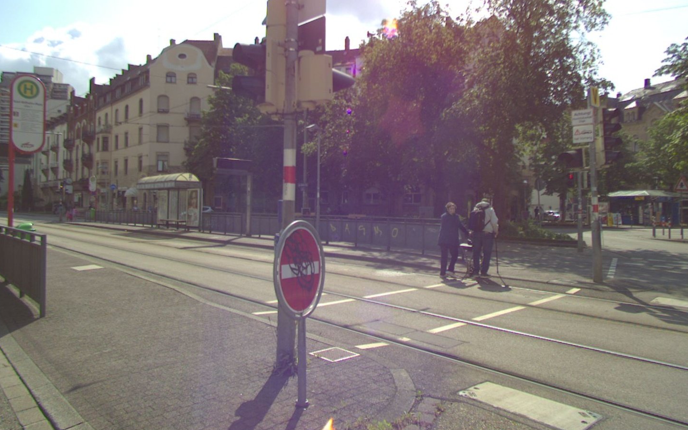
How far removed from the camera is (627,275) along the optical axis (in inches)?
422

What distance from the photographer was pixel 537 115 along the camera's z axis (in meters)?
19.4

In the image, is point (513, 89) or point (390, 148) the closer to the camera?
point (513, 89)

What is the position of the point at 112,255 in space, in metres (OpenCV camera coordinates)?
(-6.92, 1.16, 14.16)

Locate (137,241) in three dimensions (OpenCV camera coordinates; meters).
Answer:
(-8.71, 1.10, 19.98)

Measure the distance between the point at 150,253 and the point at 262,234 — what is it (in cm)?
550

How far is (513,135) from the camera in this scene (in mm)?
19241

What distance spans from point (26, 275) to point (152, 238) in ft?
54.7

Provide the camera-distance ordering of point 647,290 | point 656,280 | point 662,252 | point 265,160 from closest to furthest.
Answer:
1. point 647,290
2. point 656,280
3. point 662,252
4. point 265,160

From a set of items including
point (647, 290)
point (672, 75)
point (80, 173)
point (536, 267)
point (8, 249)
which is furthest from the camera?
point (80, 173)

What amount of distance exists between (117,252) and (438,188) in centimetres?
1849

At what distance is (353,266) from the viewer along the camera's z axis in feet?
40.0

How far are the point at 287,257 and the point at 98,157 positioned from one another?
203ft

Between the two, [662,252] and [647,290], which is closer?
[647,290]

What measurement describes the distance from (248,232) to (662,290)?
15.5m

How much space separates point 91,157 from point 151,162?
2283 cm

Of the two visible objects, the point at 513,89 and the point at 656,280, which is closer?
the point at 656,280

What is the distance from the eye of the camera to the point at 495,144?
22.3 m

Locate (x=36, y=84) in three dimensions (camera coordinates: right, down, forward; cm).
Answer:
(-561, -230, 848)

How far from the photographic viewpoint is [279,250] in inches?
608

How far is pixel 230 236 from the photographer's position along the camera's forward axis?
2181cm

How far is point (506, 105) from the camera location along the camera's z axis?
19536 mm

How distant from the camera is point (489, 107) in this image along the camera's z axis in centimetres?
1819
